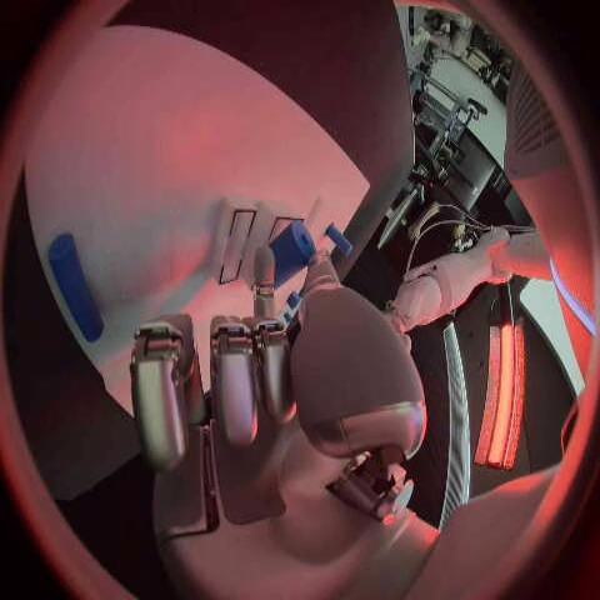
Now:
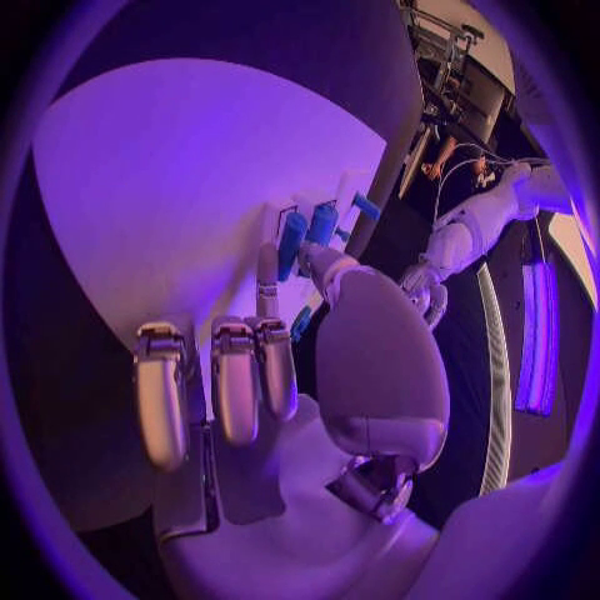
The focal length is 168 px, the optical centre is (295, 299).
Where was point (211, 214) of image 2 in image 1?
[163, 190]
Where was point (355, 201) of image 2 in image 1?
[328, 232]
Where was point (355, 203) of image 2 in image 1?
[328, 234]
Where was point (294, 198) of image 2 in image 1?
[257, 203]
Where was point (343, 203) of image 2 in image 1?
[315, 228]
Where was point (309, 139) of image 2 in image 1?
[284, 148]
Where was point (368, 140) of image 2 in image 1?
[351, 177]
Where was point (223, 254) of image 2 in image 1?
[169, 238]
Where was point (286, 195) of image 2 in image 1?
[250, 199]
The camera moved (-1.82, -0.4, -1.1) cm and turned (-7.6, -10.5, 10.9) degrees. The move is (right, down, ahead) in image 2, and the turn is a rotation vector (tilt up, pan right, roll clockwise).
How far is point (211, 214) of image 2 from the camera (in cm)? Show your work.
Same point in image 1: (163, 190)
Lens distortion: too large to triangulate
Depth ≈ 8.1 cm
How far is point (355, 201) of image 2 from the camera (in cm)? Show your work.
Same point in image 1: (328, 232)
Lens distortion: too large to triangulate
Depth ≈ 22.0 cm
